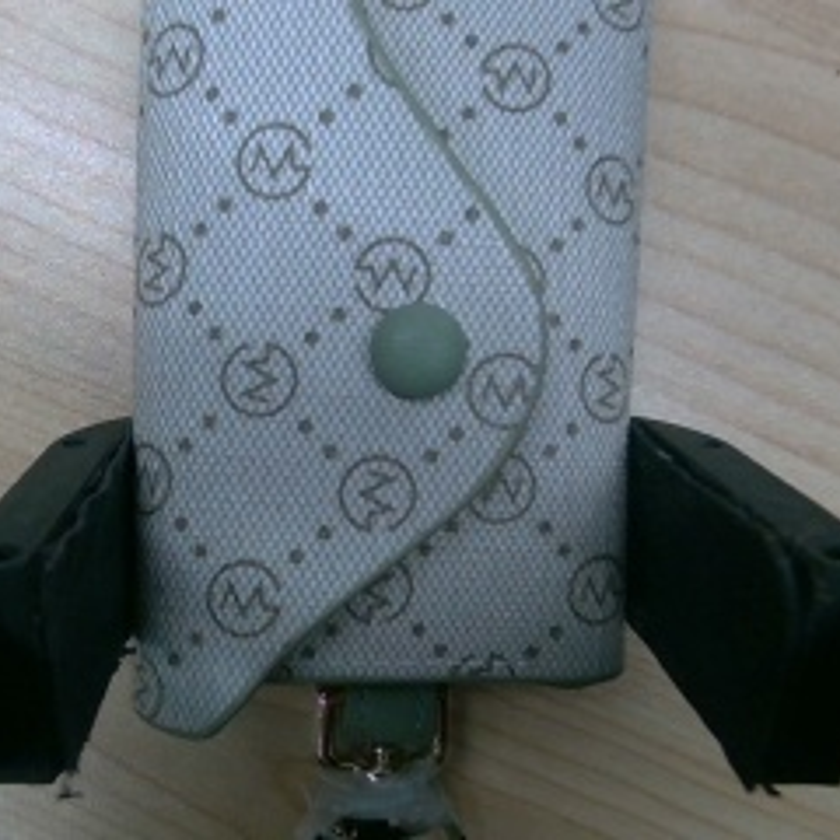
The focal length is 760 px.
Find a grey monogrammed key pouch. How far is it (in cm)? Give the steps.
Pixel: (390, 351)
Edge pixels: (138, 367), (628, 367)
Size in pixels = 628 - 138 = 490 px
Physical size ≈ 5.2 cm
Distance from the camera = focal length × physical size / size in pixels = 760 × 5.2 / 490 = 8.1 cm
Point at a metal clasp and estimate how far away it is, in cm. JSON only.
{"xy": [376, 726], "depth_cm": 8.5}
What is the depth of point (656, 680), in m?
0.112
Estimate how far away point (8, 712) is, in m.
0.065
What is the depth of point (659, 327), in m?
0.111
